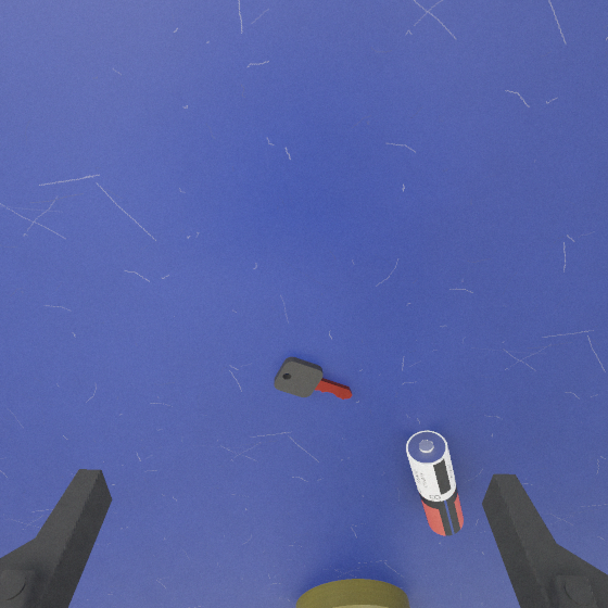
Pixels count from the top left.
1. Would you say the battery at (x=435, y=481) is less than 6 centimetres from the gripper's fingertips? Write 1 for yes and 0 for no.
0
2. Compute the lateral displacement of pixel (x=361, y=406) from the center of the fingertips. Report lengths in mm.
right 30 millimetres
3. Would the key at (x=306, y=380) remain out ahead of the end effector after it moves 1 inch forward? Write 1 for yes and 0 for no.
1
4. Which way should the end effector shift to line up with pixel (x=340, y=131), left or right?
right
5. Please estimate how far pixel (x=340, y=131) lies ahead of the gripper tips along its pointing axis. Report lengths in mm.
89 millimetres
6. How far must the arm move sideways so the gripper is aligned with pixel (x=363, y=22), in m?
right 0.019 metres
